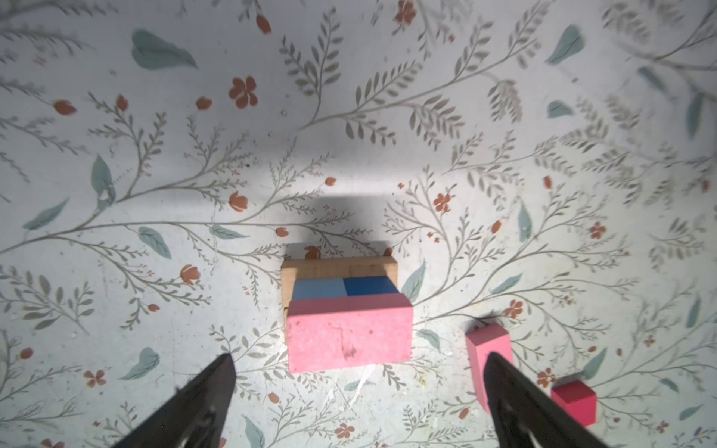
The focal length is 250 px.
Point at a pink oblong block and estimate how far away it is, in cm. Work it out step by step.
Location: (357, 330)
Opposite edges: (286, 337), (412, 324)
Size in the image = √((412 − 286)² + (337 − 324)²) = 127 px
Physical size ≈ 6.1 cm
Depth = focal length × physical size / size in the image = 250 × 6.1 / 127 = 12.0 cm
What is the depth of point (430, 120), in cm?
16.9
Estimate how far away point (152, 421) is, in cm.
6.4
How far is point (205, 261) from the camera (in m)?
0.161
